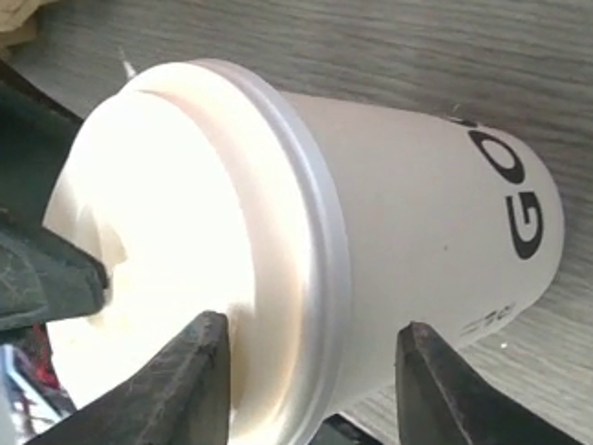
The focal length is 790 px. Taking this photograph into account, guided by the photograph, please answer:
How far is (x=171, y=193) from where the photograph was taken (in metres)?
0.16

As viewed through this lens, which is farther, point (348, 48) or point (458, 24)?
point (348, 48)

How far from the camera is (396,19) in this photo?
26.2cm

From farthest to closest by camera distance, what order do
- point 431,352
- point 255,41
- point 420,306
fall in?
point 255,41 > point 420,306 > point 431,352

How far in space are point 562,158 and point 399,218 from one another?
3.13 inches

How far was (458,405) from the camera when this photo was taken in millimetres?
99

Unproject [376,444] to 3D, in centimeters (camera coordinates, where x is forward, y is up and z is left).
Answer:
(29.3, -8.3, -3.0)

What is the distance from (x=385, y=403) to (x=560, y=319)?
0.08 m

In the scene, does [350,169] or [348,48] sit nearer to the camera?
[350,169]

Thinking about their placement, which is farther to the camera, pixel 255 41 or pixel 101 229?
pixel 255 41

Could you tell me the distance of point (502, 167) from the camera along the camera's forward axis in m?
0.20

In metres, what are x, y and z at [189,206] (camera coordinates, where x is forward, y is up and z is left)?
(0.152, 0.003, 0.020)

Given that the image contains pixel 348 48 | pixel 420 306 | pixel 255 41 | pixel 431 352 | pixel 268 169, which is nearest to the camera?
pixel 431 352

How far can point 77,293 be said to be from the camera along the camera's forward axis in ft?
0.57

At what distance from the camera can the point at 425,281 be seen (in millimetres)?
171

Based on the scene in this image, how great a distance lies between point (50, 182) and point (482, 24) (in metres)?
0.13

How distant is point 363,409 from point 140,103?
0.17 metres

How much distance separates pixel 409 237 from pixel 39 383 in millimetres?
407

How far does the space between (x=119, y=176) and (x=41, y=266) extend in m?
0.03

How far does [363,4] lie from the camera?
27.2cm

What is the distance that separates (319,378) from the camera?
144mm

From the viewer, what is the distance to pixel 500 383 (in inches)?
9.64

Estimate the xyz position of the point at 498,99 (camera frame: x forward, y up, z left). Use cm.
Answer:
(23.5, 3.7, -6.1)
